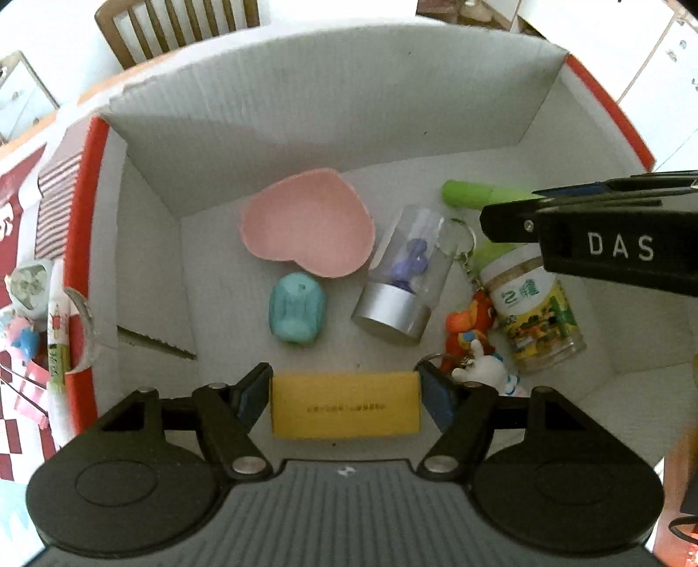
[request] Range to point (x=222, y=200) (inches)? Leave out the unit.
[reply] 7.9
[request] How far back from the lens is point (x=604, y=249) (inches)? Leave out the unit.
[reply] 2.5
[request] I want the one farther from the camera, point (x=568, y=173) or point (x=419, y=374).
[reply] point (x=568, y=173)
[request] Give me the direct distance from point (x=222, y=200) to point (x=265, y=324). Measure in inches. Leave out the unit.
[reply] 3.5
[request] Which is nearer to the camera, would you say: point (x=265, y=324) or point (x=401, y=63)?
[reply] point (x=401, y=63)
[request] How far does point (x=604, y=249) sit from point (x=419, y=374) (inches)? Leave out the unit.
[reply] 3.9
